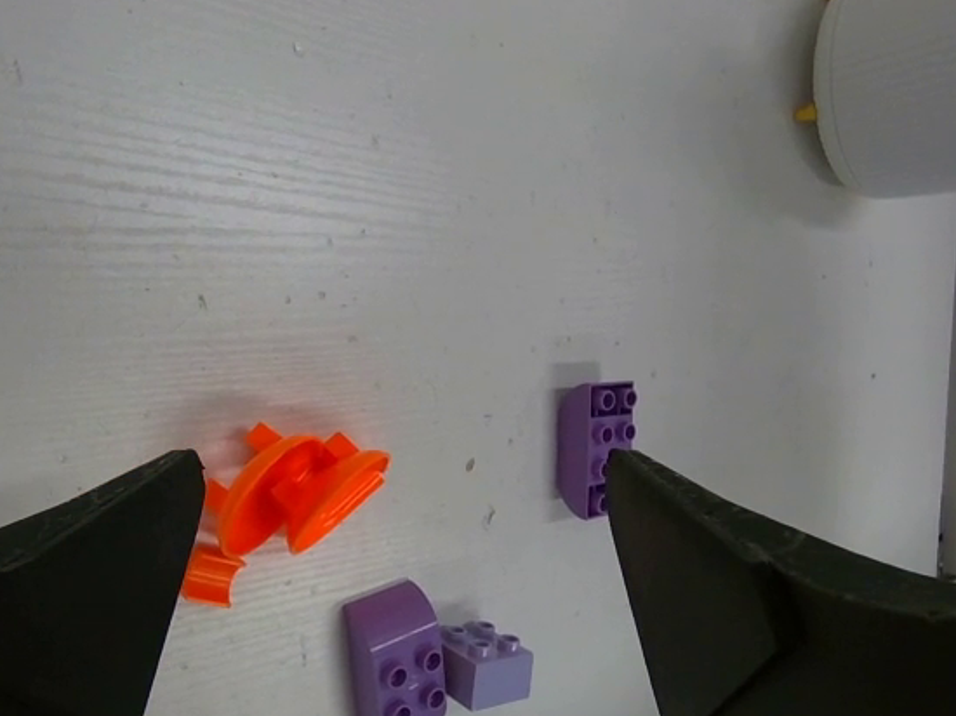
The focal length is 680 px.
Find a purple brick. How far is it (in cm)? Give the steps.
Location: (487, 666)
Edge pixels: (445, 668), (533, 660)
Span in the image = √((533 - 445)² + (668 - 660)²) = 88 px
Actual span ≈ 3.7 cm
Depth = focal length × actual span / span in the image = 680 × 3.7 / 88 = 28.6 cm
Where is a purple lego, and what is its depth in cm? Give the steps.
Location: (391, 623)
Edge pixels: (352, 672), (441, 662)
Span in the image = √((441 - 352)² + (672 - 662)²) = 90 px
Actual span ≈ 3.5 cm
Depth = focal length × actual span / span in the image = 680 × 3.5 / 90 = 26.4 cm
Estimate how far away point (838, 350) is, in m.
0.483
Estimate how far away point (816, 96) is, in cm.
40.9
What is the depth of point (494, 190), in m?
0.289
